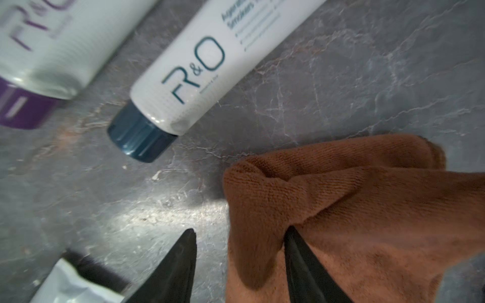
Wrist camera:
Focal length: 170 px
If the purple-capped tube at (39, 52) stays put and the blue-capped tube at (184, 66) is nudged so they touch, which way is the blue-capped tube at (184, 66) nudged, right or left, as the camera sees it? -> left
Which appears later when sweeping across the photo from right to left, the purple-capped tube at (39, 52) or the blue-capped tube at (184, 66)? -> the purple-capped tube
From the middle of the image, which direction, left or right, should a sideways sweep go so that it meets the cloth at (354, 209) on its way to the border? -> right
